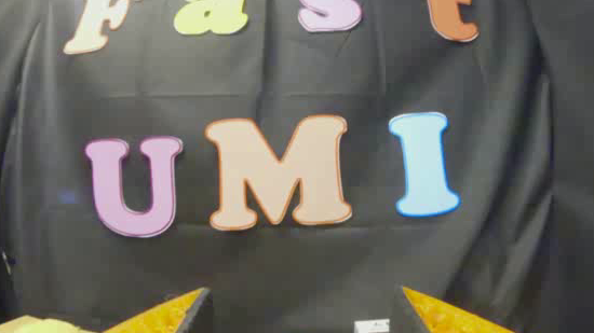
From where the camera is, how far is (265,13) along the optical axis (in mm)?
1020

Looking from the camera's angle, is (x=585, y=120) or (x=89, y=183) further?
(x=89, y=183)

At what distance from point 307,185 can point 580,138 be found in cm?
75.9

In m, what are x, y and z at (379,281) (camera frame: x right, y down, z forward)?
(0.209, 0.341, 0.848)

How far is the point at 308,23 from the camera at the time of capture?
39.40 inches

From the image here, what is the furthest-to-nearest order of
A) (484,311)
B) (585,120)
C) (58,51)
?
(58,51)
(484,311)
(585,120)

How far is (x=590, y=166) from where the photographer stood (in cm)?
67.4

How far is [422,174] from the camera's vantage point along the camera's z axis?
0.89 metres

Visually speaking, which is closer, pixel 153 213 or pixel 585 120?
pixel 585 120

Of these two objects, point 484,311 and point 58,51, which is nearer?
point 484,311

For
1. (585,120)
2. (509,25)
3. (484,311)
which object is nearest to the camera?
(585,120)

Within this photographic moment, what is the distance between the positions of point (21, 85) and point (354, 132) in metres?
1.17

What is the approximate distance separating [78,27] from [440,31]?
4.250 feet

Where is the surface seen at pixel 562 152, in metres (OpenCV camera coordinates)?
(0.729, -0.039, 0.780)

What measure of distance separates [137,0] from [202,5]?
287 mm

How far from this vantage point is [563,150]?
0.78 metres

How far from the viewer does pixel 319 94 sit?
0.96m

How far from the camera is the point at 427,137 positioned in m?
0.90

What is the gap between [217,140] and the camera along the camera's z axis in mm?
960

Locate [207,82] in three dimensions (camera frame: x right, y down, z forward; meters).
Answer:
(-0.266, -0.284, 1.002)

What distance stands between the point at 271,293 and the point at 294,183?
1.124ft

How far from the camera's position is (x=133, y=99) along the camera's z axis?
1.01 metres

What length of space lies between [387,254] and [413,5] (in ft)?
2.83
